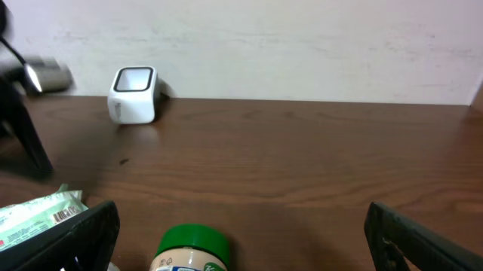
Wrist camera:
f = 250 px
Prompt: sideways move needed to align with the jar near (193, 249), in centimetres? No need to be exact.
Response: 4 cm left, more or less.

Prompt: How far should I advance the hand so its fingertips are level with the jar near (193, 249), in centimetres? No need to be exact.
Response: 7 cm along the approach axis.

